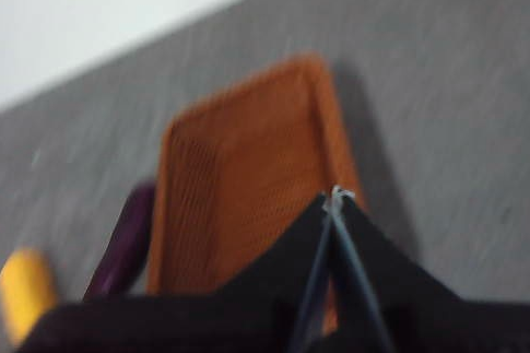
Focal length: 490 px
[request] In this picture, how far from the camera is the eggplant located at (121, 266) in millimeters? Digits only.
[reply] 468
[request] Give the up/down error between the gripper's forward axis and the eggplant located at (121, 266), measured in the wrist camera view. In millimeters, please. Digits only. Count up as positive.
[reply] -236
[request] Tell me the sideways offset of the eggplant located at (121, 266) relative to the end effector. In millimeters, please. Digits only. Use signs: + is right.
[reply] -203
